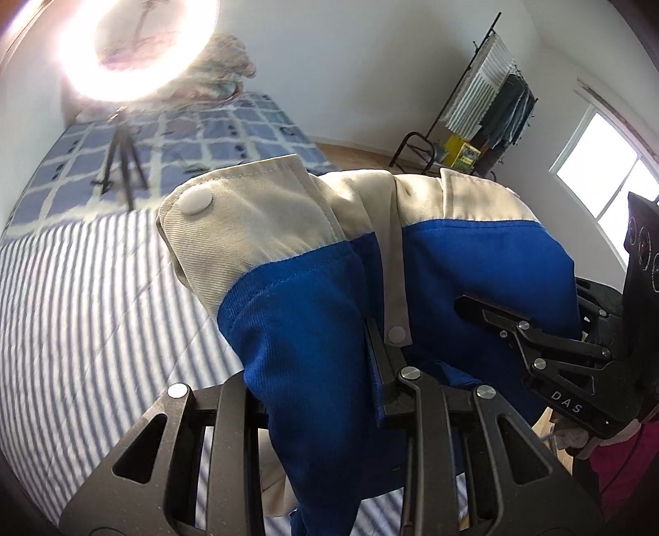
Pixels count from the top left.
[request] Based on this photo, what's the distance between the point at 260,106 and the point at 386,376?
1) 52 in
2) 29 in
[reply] 1
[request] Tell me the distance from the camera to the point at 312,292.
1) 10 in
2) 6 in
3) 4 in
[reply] 3
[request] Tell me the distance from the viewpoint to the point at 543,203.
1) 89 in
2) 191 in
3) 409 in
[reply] 1
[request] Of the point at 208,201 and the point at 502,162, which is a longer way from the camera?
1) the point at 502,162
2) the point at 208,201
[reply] 1
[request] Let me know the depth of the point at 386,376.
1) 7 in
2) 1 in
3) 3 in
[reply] 3
